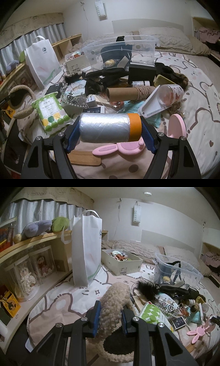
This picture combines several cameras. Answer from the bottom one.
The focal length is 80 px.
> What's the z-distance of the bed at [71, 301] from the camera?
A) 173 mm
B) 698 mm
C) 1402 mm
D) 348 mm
D
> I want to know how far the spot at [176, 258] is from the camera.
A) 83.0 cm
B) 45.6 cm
A
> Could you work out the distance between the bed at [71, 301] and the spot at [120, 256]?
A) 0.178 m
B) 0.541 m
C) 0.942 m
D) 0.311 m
B
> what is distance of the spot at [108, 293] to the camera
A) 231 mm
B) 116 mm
B
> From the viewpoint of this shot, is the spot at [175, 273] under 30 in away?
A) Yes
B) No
A
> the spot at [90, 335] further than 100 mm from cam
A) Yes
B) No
B
